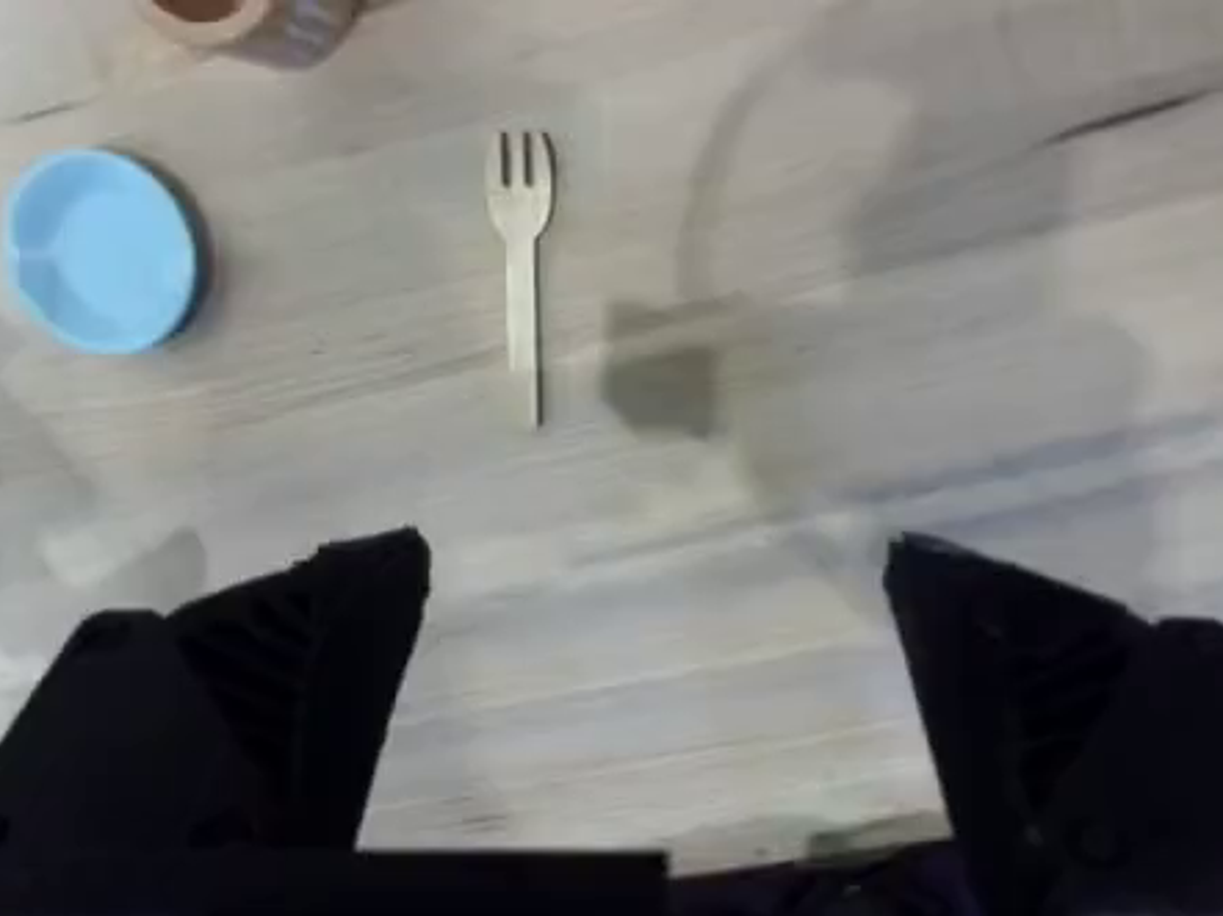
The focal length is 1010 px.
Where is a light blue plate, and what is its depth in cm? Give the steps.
Position in the image: (100, 253)
Endpoints: (100, 150), (100, 352)
Size in the image = 352 - 150 = 202 px
True size ~ 7.9 cm
Distance from the camera = focal length * true size / size in the image = 1010 * 7.9 / 202 = 39.5 cm
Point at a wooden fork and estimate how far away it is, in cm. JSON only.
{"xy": [521, 264], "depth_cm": 38.8}
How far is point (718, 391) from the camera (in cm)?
39.6
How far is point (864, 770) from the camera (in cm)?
43.4
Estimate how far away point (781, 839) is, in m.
0.448
